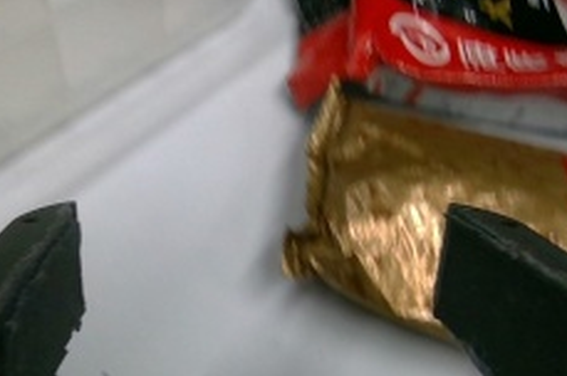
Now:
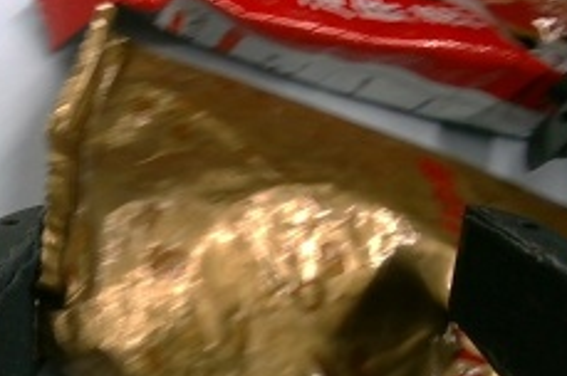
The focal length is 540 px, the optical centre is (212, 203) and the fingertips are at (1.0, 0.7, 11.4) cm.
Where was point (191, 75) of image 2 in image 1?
[391, 117]
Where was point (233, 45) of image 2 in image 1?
[418, 97]
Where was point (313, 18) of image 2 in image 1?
[474, 74]
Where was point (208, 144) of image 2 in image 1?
[402, 153]
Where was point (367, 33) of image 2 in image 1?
[516, 78]
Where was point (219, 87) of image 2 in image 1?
[408, 123]
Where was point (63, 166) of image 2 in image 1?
[316, 171]
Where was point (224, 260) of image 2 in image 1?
[414, 215]
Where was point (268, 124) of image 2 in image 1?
[441, 140]
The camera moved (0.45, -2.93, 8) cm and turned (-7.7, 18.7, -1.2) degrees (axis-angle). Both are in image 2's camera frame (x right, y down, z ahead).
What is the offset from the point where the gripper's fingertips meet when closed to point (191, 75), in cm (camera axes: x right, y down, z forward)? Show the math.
In image 1: (391, 117)
Lens distortion: small
With the camera's turn undone = (391, 117) rotated by (7.7, -18.7, 1.2) degrees = (213, 48)
Shift in y = 48 - 75 = -27 px
Pixels from centre = 48 - 203 = -155 px
Depth = (focal length × move down - pixels from centre × move ahead) / shift = (540 × (-2.93) - (-155) × 8) / (-27) = (-1582.2 - (-1240)) / (-27) = -342.2 / (-27) = 12.7 cm
Right of the camera = (x - centre x) × depth / focal length = (191 - 212) × 12.7 / 540 = -0.5 cm
Down from the camera = (y - centre y) × depth / focal length = (75 - 203) × 12.7 / 540 = -3.0 cm
Offset = (right, down, depth) - fingertips = (-0.5, -3.0, 12.7) - (1.0, 0.7, 11.4) = (-1.5, -3.7, 1.3) cm
Between the fingers? no
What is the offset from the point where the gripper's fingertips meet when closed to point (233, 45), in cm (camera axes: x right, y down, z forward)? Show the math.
In image 1: (418, 97)
Lens distortion: small
With the camera's turn undone = (418, 97) rotated by (7.7, -18.7, 1.2) degrees = (239, 31)
Shift in y = 31 - 45 = -14 px
Pixels from centre = 31 - 203 = -172 px
Depth = (focal length × move down - pixels from centre × move ahead) / shift = (540 × (-2.93) - (-172) × 8) / (-14) = (-1582.2 - (-1376)) / (-14) = -206.2 / (-14) = 14.7 cm
Right of the camera = (x - centre x) × depth / focal length = (233 - 212) × 14.7 / 540 = 0.6 cm
Down from the camera = (y - centre y) × depth / focal length = (45 - 203) × 14.7 / 540 = -4.3 cm
Offset = (right, down, depth) - fingertips = (0.6, -4.3, 14.7) - (1.0, 0.7, 11.4) = (-0.4, -5.0, 3.3) cm
Between the fingers? no
